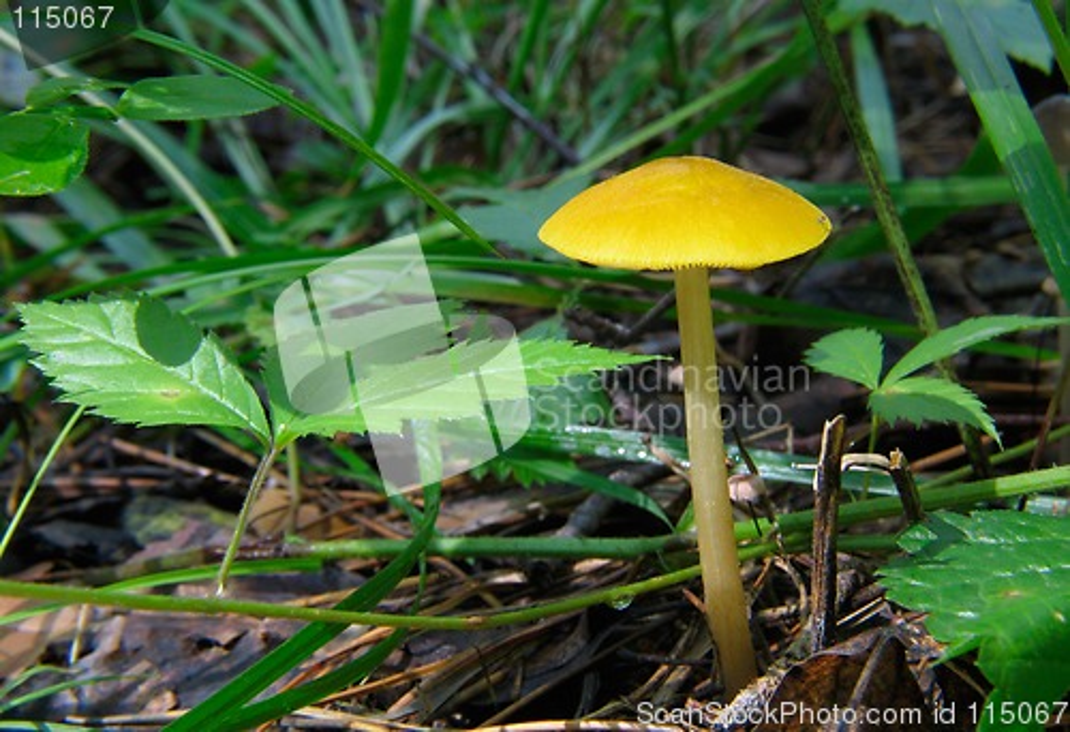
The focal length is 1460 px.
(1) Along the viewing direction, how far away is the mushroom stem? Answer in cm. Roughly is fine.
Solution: roughly 21 centimeters
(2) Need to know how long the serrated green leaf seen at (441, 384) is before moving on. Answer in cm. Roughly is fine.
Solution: roughly 5 centimeters
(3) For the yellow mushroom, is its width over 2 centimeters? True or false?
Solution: true
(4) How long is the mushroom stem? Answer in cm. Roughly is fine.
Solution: roughly 6 centimeters
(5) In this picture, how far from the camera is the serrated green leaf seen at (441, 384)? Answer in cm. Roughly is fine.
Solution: roughly 21 centimeters
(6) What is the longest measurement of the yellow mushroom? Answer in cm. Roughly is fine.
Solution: roughly 7 centimeters
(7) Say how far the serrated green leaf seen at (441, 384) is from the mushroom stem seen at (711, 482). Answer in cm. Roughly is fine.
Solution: roughly 4 centimeters
